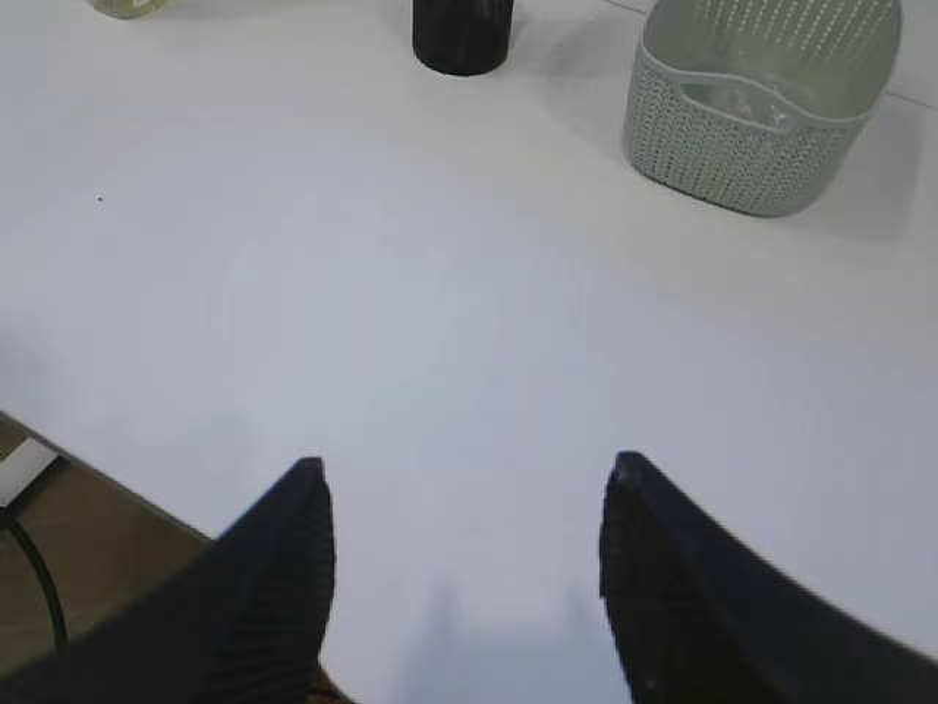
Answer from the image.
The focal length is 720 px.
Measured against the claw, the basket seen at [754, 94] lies right.
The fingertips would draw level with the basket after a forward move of 34 centimetres.
